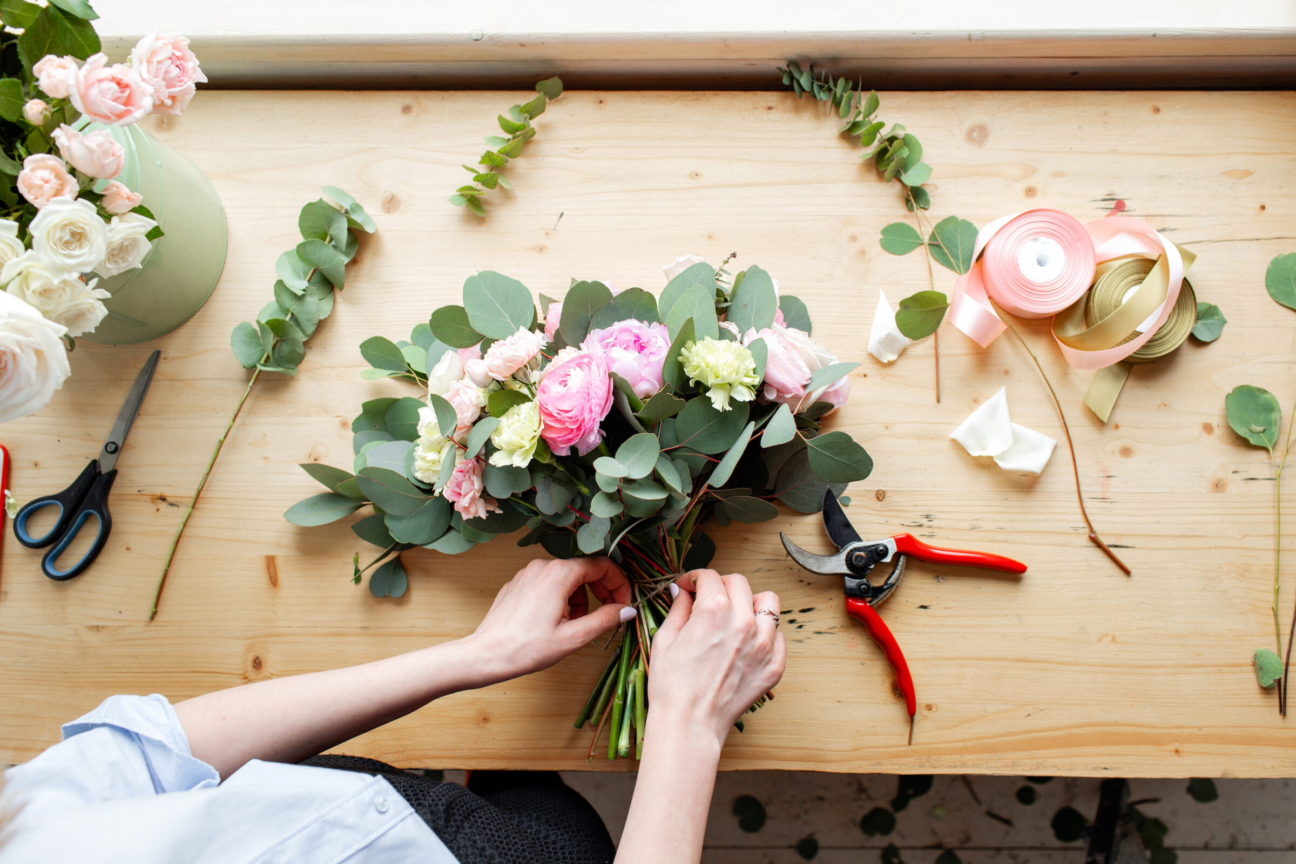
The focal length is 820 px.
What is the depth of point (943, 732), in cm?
64.0
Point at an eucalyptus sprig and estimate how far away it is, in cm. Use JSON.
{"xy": [290, 311], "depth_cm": 67.5}
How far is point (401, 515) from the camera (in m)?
0.599
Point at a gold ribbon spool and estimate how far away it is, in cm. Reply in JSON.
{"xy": [1151, 349], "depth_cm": 64.4}
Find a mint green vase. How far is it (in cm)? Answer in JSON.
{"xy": [171, 252], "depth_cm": 62.9}
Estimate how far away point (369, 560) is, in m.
0.674
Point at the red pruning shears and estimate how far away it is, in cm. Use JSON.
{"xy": [872, 593], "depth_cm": 63.7}
